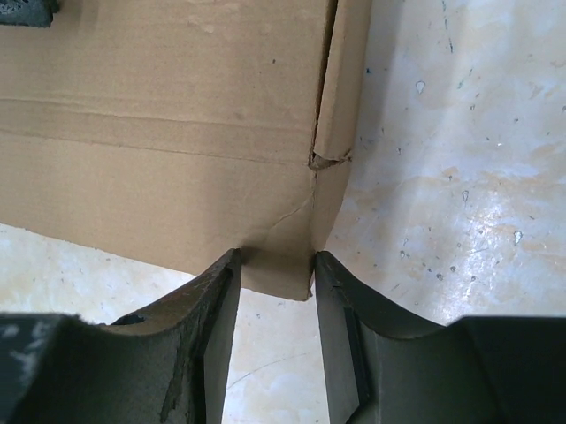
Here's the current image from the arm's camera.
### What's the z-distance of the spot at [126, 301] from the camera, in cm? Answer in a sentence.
Seen from the camera, the spot at [126, 301] lies at a depth of 24.3 centimeters.

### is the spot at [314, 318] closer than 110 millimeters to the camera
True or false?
false

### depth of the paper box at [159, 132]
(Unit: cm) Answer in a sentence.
Seen from the camera, the paper box at [159, 132] lies at a depth of 14.8 centimeters.

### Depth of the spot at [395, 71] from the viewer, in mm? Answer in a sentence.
In camera coordinates, the spot at [395, 71] has a depth of 169 millimeters.

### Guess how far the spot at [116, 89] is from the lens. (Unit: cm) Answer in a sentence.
In camera coordinates, the spot at [116, 89] has a depth of 15.1 centimeters.

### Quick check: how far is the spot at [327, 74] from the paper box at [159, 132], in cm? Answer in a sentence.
Measured point to point, the spot at [327, 74] and the paper box at [159, 132] are 7.5 centimeters apart.

